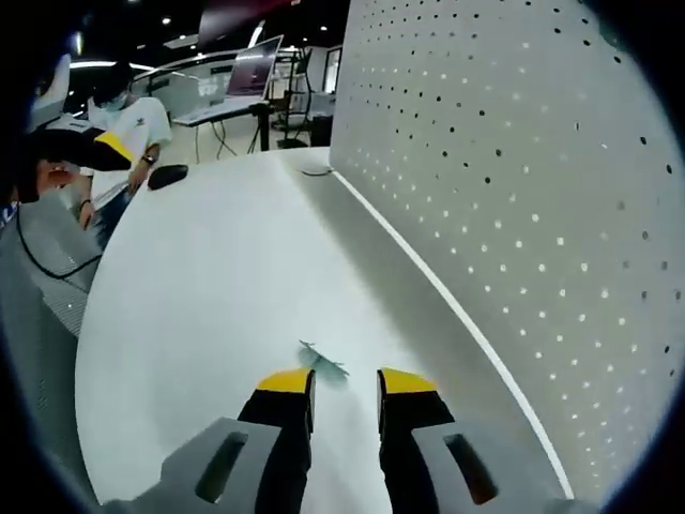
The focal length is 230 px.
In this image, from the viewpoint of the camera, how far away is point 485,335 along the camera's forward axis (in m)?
0.178

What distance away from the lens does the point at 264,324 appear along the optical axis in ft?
0.578

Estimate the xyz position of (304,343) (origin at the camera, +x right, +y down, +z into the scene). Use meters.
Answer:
(-0.030, 0.056, 0.154)

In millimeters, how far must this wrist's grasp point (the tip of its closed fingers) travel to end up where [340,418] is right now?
53

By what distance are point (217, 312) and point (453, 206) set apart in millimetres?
234

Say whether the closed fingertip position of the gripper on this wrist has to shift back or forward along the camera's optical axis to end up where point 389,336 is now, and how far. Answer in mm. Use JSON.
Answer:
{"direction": "forward", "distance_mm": 57}

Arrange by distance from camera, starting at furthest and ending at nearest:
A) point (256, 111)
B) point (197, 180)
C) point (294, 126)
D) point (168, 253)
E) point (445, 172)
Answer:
1. point (294, 126)
2. point (256, 111)
3. point (197, 180)
4. point (168, 253)
5. point (445, 172)

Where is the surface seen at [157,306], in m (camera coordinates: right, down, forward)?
(-0.185, 0.041, 0.163)

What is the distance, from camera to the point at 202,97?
134.83 inches

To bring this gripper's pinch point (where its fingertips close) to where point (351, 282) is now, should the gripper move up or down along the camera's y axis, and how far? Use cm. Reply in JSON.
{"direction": "up", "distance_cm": 3.9}

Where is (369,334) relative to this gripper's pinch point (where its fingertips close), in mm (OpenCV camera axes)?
(9, 3, 56)

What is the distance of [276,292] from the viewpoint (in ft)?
0.662

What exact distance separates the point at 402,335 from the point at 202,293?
190 mm

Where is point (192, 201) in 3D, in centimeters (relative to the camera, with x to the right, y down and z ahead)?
(-25.1, -10.3, 29.6)

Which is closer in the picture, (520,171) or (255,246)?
(520,171)

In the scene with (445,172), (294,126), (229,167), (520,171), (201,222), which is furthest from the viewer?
(294,126)

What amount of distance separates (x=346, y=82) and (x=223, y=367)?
16.22 inches

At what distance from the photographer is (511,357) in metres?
0.150

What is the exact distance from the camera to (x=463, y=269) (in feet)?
0.635

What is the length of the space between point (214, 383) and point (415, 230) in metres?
0.245

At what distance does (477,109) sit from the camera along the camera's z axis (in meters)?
0.128

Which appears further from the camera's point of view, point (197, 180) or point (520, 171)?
point (197, 180)

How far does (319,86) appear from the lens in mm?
4329

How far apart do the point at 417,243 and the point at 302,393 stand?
0.210 m

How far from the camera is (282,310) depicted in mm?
189

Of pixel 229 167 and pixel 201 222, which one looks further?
pixel 229 167

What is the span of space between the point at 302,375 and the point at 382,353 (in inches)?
3.90
